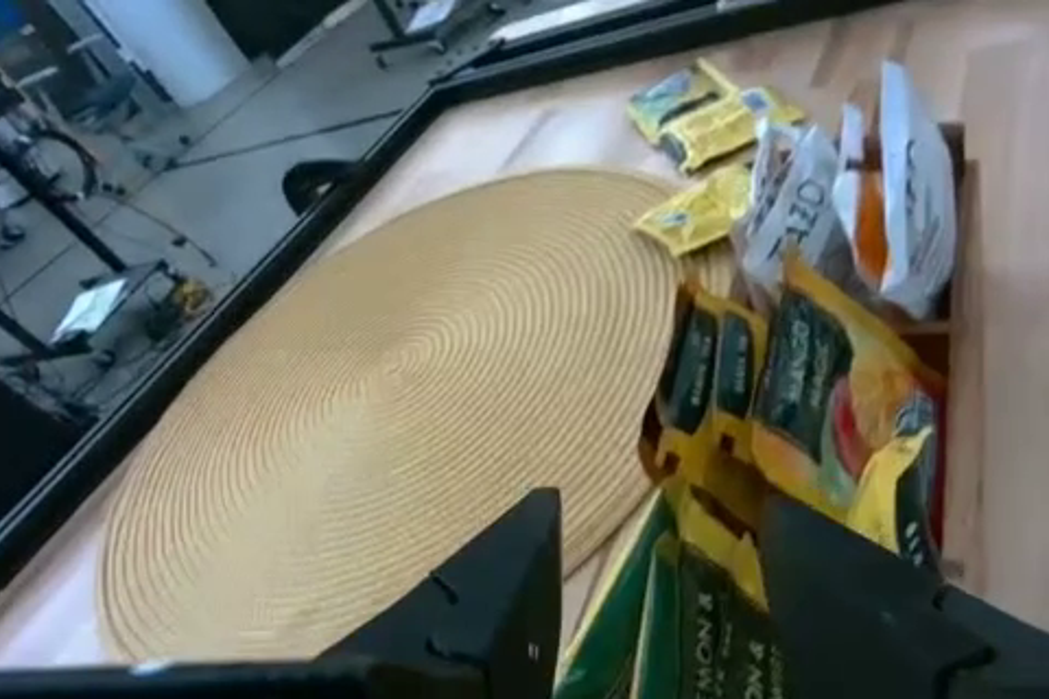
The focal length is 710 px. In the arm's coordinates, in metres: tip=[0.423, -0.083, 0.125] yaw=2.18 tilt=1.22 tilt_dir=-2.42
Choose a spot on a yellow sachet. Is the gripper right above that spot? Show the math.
Yellow sachet: at (711, 654)
Where the gripper would land: (725, 663)
Gap right in the picture ≈ -0.002 m
Gap up in the picture ≈ 0.002 m
Picture right, in the arm's axes = (cos(yaw), sin(yaw)) = (cos(2.18), sin(2.18)) = (-0.572, 0.820)
Picture up, in the arm's axes = (-sin(yaw), cos(yaw)) = (-0.820, -0.572)
Move = gap right × picture right + gap up × picture up = -0.002 × (-0.572, 0.820) + 0.002 × (-0.820, -0.572) = (0.000, -0.003) m
Goal = tip + move = (0.423, -0.083) + (0.000, -0.003) = (0.423, -0.086) m
Distance to move = √(0.000² + (-0.003)²) = 0.003 m
Lined up (within 0.02 m)? 0.003 < 0.02, so yes
